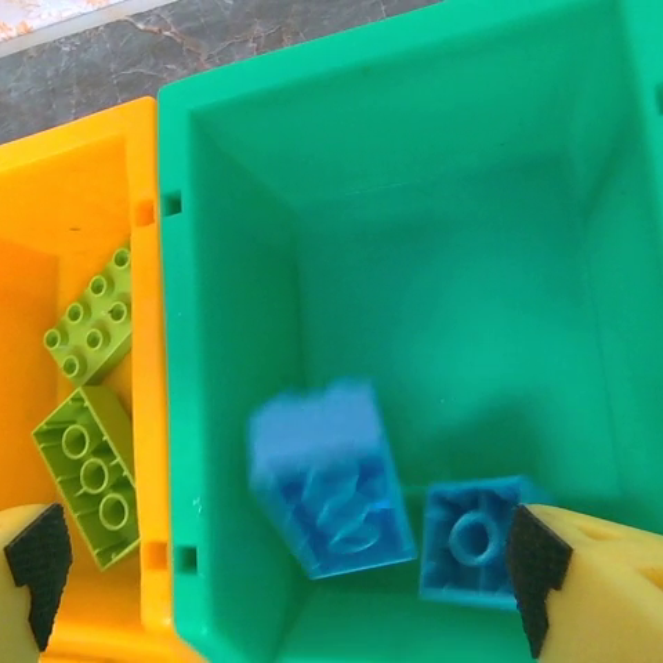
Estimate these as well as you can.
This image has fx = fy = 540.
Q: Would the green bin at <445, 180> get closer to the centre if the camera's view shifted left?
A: No.
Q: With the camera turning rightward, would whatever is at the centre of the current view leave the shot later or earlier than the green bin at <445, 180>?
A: Earlier.
